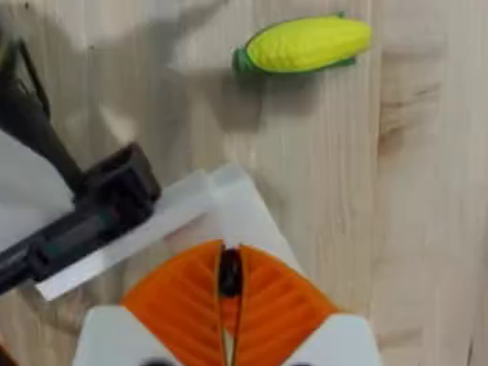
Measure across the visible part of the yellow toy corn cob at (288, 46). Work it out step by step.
True span ≈ 9.0 cm
Edges: (234, 53), (370, 37)
Apparent span = √((370 - 234)² + (53 - 37)²) = 137 px
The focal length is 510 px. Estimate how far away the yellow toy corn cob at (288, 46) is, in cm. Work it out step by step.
Depth = focal length · true span / apparent span = 510 · 9.0 / 137 = 33.5 cm
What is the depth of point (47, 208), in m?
0.165
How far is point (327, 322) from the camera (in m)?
0.159
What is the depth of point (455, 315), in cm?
42.5
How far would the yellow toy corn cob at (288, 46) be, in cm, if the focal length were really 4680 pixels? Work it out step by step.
Depth = focal length · true span / apparent span = 4680 · 9.0 / 137 = 307.4 cm
